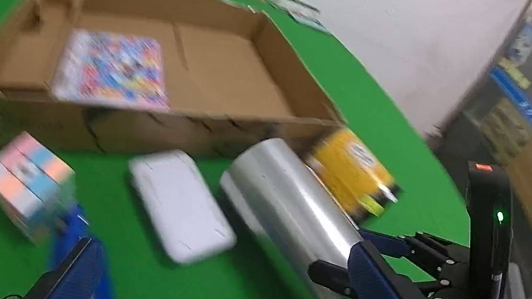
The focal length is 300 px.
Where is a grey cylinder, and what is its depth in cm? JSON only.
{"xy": [276, 195], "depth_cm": 26.5}
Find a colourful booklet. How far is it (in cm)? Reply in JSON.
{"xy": [103, 67], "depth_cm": 33.7}
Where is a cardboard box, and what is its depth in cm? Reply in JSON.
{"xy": [237, 82], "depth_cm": 48.6}
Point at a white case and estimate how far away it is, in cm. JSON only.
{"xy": [189, 221], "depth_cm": 26.8}
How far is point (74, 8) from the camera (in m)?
0.366
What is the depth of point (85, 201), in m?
0.262
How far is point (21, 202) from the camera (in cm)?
18.5
